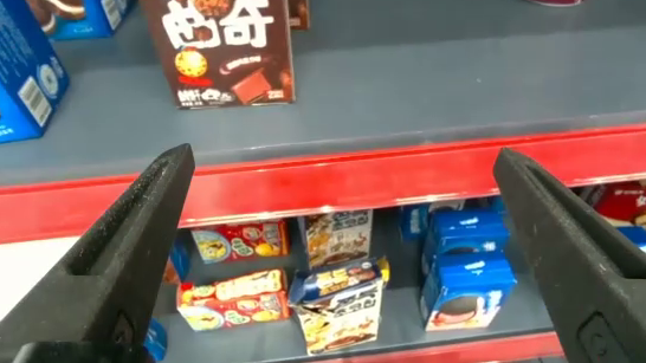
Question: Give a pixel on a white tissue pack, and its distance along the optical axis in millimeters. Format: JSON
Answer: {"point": null, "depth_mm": null}

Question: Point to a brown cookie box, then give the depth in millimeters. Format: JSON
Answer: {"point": [219, 28], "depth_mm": 247}

